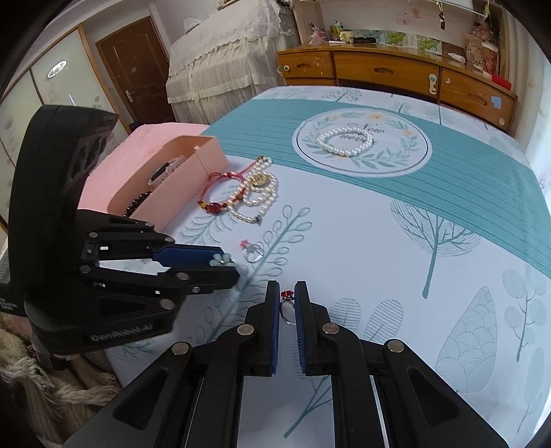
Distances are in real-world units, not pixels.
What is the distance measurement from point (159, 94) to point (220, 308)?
142.29 inches

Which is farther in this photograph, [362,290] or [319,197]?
[319,197]

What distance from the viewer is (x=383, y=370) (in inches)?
2.43

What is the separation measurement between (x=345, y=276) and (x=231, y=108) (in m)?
1.580

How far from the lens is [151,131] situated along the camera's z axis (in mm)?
1104

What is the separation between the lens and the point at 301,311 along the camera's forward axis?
0.096 meters

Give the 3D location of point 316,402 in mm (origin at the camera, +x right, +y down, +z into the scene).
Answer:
(21, 113, 110)

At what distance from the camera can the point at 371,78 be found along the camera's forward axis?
2.335 feet

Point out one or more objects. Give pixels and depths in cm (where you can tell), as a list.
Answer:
- pink stone [250,251]: 19.4 cm
- wooden dresser [396,73]: 61.5 cm
- red stone [288,304]: 15.5 cm
- fringed rug [52,389]
- pearl bracelet [345,140]

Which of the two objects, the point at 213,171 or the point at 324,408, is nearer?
the point at 324,408

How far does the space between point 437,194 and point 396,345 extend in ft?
0.629

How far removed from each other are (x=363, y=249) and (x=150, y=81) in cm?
365.3

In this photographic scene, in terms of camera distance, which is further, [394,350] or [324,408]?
[324,408]

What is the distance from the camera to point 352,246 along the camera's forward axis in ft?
0.572

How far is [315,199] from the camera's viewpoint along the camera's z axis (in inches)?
8.42

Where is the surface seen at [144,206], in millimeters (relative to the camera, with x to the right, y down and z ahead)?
(-167, -35, 209)

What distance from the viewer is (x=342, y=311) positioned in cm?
14.5

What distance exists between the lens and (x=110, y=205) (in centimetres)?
25.3
